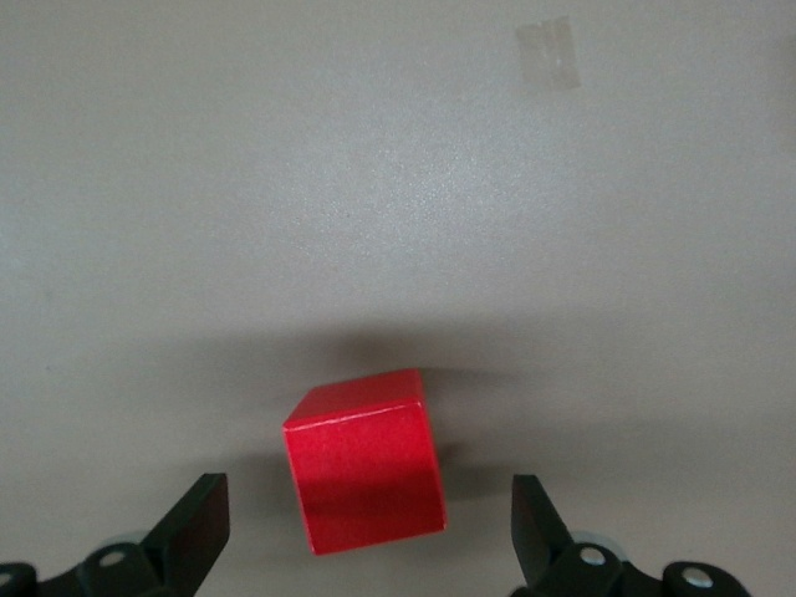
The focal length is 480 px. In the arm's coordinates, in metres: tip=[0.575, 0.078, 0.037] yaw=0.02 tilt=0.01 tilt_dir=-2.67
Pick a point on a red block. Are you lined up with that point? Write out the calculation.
Red block: pixel (357, 435)
Spot straight below the gripper: (371, 486)
Gap right in the image ≈ -0.005 m
Gap up in the image ≈ 0.018 m
Image right, in the arm's axes = (cos(yaw), sin(yaw)) = (cos(0.02), sin(0.02)) = (1.000, 0.020)
Image up, in the arm's axes = (-sin(yaw), cos(yaw)) = (-0.020, 1.000)
Move = gap right × image right + gap up × image up = -0.005 × (1.000, 0.020) + 0.018 × (-0.020, 1.000) = (-0.005, 0.018) m
New position = tip + move = (0.575, 0.078) + (-0.005, 0.018) = (0.570, 0.096) m
Distance to move = √((-0.005)² + 0.018²) = 0.019 m
Lined up (within 0.02 m)? 0.019 < 0.02, so yes
